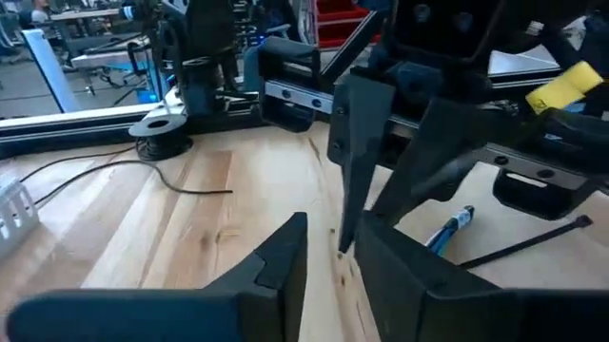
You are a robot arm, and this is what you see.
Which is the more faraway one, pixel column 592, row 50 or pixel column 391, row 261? Pixel column 592, row 50
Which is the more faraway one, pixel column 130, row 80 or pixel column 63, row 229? Pixel column 130, row 80
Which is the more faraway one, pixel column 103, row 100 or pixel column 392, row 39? Pixel column 103, row 100
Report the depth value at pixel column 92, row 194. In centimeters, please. 30.9 centimetres
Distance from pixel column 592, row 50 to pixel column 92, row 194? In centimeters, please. 68.1 centimetres
